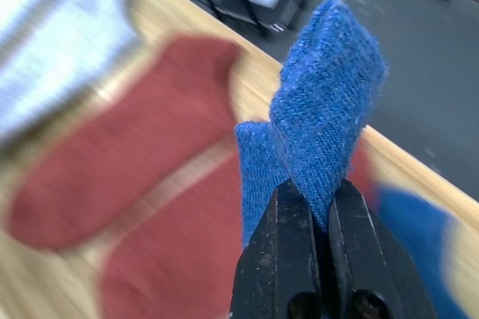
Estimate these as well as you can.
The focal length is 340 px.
[INFO] the rust red sock at pixel (174, 112) tip-to-tip length: 19.1 cm
